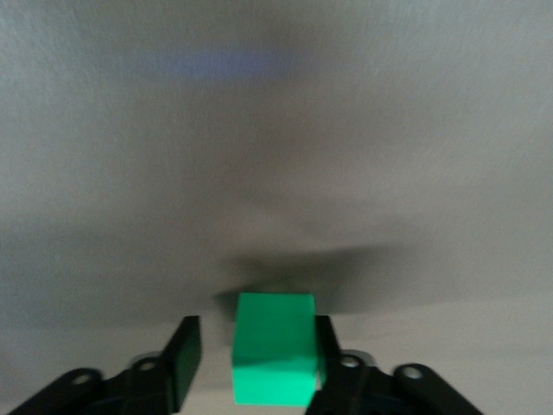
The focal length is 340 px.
Operator: how far away is the green cube near x=276, y=345 from the surface at x=73, y=192
Report lengths in inches.
Robot: approximately 4.2 in
Operator: Tell me the distance from the viewpoint to the surface at x=136, y=168. Report lengths in inches.
Robot: approximately 5.3 in
Operator: Compare the depth of the green cube near x=276, y=345 and the surface at x=477, y=95. Which is farther?
Robot: the green cube near x=276, y=345
Operator: Which is nearer to the camera, would you say: the surface at x=448, y=400 or the surface at x=73, y=192?
Robot: the surface at x=448, y=400
Operator: What's the depth to the surface at x=8, y=146, in inches?
Robot: approximately 5.1 in
Operator: the depth at the surface at x=289, y=350, in inches?
Robot: approximately 5.4 in
